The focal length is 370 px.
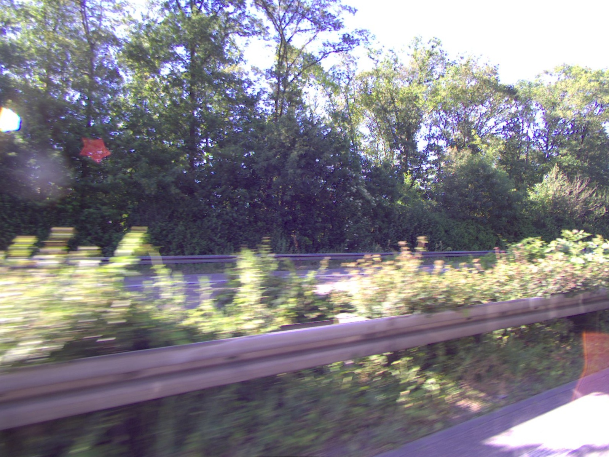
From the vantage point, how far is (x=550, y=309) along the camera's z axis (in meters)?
4.85

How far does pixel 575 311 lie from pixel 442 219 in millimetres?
24073

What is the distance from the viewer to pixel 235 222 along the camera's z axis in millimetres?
20004

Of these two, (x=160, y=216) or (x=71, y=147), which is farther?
(x=160, y=216)

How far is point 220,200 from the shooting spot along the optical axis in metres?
20.2

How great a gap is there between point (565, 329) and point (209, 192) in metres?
17.8

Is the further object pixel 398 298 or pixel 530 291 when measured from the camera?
pixel 530 291

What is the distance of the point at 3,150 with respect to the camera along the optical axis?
14.4 meters

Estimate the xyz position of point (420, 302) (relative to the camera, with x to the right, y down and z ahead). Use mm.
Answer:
(1088, 671, 3563)

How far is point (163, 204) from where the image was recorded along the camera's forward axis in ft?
61.0

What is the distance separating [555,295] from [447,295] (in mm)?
2110

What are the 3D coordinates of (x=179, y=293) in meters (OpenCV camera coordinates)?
(-3.52, 1.75, 10.40)

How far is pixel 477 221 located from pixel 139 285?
2774 cm

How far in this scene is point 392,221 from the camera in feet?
85.6

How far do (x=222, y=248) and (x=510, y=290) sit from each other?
16.9 meters

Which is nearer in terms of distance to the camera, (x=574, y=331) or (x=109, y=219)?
(x=574, y=331)

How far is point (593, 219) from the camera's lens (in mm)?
42666

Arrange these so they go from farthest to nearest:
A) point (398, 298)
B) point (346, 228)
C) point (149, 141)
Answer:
point (346, 228) > point (149, 141) > point (398, 298)

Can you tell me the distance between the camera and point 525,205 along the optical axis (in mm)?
37304

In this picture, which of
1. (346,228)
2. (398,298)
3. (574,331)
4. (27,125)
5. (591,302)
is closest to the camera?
(398,298)

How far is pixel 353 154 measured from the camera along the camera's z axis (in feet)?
94.1

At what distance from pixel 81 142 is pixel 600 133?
62215 mm

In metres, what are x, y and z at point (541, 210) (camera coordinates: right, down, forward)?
(23.03, -1.70, 37.38)
